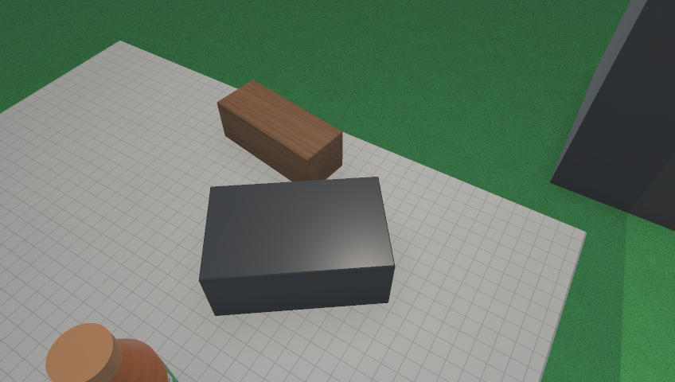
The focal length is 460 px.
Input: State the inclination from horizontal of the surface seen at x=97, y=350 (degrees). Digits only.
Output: 0
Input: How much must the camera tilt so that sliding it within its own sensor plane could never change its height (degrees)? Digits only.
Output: 40
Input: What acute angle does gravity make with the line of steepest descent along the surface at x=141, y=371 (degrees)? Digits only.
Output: 23
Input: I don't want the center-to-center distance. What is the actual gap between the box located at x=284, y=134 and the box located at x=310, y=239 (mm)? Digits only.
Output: 35
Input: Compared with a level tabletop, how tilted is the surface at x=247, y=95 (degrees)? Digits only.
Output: 0
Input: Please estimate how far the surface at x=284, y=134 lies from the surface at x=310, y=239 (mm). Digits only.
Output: 135
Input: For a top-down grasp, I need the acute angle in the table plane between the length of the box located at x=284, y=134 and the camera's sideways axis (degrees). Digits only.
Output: 41
